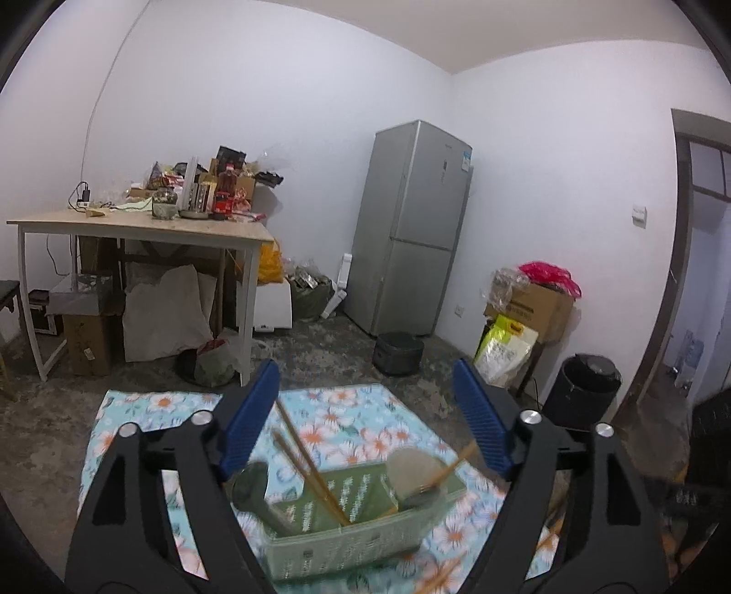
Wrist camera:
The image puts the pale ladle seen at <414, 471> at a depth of 0.19 metres.
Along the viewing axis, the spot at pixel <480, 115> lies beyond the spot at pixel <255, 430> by 1.95 metres.
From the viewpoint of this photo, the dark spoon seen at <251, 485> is 0.16 metres away.
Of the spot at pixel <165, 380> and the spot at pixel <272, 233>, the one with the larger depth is the spot at pixel <272, 233>.
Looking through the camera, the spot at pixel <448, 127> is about 2.40 metres away.
